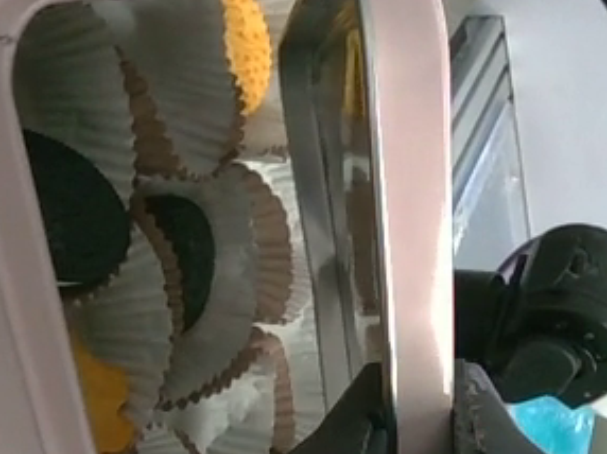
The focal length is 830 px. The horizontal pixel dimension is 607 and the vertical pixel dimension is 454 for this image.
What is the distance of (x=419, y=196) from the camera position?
0.369 feet

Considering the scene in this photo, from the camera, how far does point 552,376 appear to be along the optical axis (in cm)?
39.8

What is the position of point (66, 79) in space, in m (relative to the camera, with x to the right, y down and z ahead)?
(-0.060, -0.038, 0.226)

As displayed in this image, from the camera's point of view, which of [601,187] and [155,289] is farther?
[601,187]

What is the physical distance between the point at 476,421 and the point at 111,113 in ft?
0.507

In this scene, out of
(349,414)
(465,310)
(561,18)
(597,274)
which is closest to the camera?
(349,414)

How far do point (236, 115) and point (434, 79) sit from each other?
0.576ft

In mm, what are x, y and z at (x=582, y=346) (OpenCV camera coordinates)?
(138, 59, 394)

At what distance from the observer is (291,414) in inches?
12.79

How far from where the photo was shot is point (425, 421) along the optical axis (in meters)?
0.112

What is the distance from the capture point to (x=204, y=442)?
0.906 feet

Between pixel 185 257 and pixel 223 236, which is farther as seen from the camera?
pixel 223 236

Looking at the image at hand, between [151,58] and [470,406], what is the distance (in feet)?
0.523

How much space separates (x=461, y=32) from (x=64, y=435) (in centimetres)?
52.5

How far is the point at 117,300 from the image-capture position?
23.7 cm

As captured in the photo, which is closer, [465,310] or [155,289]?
[155,289]

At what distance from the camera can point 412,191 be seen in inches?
4.42

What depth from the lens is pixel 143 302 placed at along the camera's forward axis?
242mm

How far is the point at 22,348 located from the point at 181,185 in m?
0.090

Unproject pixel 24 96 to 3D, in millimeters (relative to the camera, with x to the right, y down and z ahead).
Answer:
(-69, -32, 221)

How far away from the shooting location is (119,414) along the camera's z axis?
23.3cm

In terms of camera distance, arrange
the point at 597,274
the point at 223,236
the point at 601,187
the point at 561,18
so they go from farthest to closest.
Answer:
the point at 601,187
the point at 561,18
the point at 597,274
the point at 223,236

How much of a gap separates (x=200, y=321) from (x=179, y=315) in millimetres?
23
